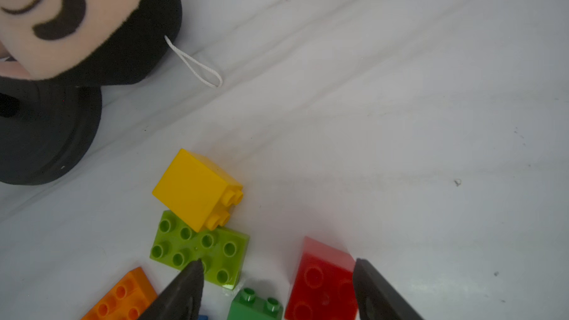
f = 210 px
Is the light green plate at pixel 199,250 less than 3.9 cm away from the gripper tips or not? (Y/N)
N
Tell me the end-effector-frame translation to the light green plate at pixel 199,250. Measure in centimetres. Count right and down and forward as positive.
(-5.3, 3.0, 3.6)
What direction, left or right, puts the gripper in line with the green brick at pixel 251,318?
left
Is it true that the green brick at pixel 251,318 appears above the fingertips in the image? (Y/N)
N
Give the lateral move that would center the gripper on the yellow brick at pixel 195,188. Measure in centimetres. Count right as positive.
-4.9
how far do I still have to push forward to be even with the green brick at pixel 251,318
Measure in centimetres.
0.7
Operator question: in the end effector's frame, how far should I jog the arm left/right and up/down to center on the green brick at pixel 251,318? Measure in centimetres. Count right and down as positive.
(-1.6, 4.9)
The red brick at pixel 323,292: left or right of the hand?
right
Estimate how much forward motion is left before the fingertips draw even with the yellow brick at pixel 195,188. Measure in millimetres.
41
